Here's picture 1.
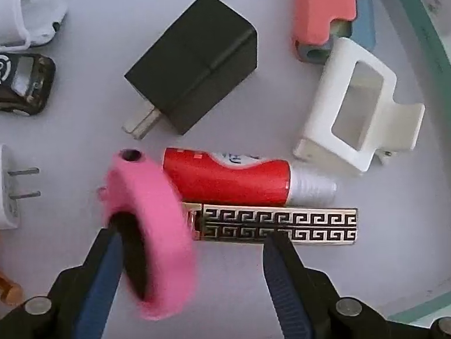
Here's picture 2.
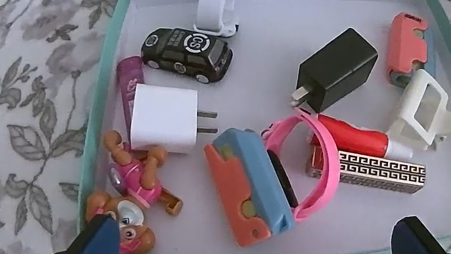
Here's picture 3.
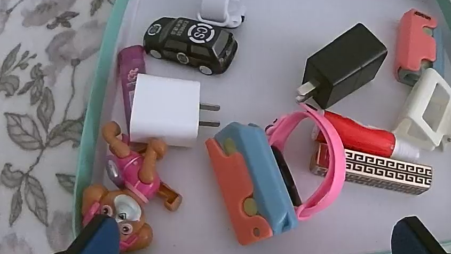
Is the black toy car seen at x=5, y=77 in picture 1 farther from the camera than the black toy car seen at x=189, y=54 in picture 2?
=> No.
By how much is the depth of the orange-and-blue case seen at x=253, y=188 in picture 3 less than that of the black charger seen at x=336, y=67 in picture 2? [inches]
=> 1.3
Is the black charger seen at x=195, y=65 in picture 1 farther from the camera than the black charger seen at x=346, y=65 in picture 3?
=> No.
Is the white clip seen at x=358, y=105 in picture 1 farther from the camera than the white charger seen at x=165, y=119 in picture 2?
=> No.
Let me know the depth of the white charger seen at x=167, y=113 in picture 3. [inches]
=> 7.6
